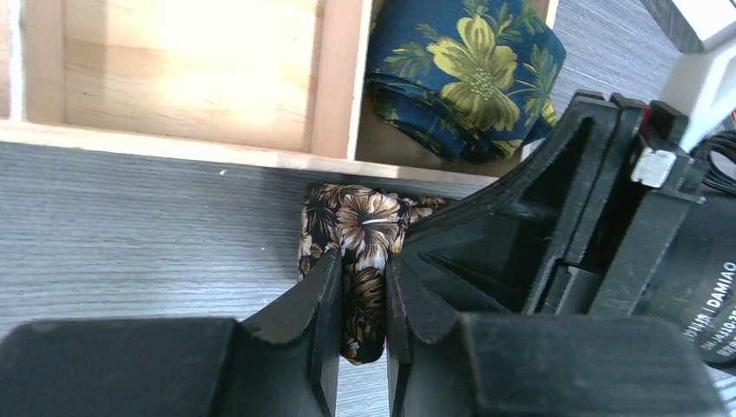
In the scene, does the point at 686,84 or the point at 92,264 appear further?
the point at 92,264

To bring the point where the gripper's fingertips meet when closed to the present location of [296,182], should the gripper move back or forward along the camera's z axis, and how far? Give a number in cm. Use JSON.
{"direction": "forward", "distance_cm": 5.3}

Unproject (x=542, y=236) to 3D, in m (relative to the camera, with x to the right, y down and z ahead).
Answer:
(0.062, 0.009, 0.132)

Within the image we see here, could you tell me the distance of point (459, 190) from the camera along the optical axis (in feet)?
0.836

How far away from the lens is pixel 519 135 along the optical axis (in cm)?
17.9

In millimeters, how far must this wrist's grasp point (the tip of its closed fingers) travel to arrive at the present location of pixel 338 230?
21

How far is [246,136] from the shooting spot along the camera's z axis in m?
0.182

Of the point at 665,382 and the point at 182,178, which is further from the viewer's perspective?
the point at 182,178

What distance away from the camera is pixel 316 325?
7.3 cm

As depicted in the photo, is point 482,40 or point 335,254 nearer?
point 335,254

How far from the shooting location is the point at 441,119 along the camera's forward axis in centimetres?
17.4

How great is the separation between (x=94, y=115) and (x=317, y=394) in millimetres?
153

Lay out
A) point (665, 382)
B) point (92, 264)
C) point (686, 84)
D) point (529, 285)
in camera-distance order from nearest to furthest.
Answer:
point (665, 382) < point (686, 84) < point (529, 285) < point (92, 264)

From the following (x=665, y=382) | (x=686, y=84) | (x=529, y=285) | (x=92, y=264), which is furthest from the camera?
(x=92, y=264)

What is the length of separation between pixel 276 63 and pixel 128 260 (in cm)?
11.6

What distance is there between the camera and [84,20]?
0.478ft

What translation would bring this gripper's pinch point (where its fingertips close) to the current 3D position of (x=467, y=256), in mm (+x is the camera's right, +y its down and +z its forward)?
(43, 1, 3)

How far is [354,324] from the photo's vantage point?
125 mm

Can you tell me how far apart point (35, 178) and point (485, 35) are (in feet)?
0.636

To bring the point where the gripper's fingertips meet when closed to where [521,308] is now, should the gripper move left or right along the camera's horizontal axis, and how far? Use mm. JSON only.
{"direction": "right", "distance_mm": 60}

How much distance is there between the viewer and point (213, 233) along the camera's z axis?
0.187 meters

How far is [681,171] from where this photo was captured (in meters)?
0.089

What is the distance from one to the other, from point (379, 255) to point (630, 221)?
0.239 ft

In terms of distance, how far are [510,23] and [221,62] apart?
129 millimetres

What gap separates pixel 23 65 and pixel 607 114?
16.6cm

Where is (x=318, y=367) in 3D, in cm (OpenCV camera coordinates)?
(-0.8, 2.7, 6.5)

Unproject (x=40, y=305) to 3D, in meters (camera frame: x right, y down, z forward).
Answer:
(-0.141, 0.041, 0.160)
